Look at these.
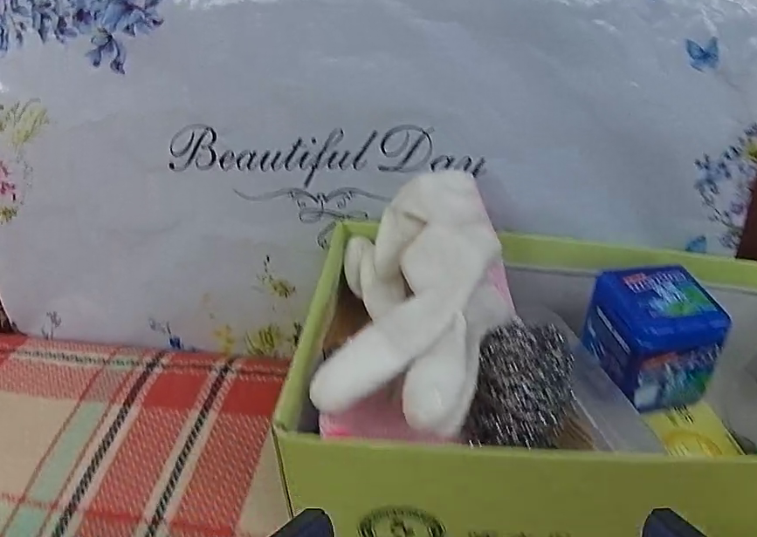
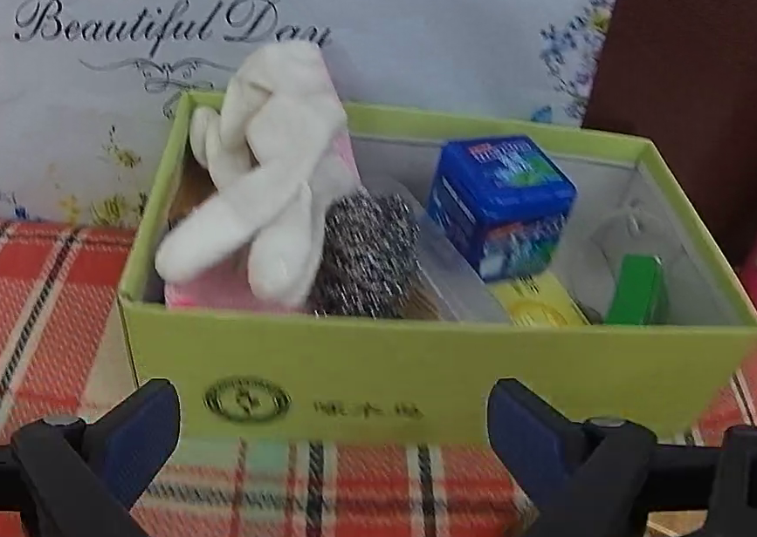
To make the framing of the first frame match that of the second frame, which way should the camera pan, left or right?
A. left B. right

B

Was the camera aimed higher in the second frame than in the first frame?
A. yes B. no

B

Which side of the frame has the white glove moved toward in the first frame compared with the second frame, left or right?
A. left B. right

B

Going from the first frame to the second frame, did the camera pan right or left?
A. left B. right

B

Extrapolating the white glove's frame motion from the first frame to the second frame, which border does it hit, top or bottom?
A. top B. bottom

A

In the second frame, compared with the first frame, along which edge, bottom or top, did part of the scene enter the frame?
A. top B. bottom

B

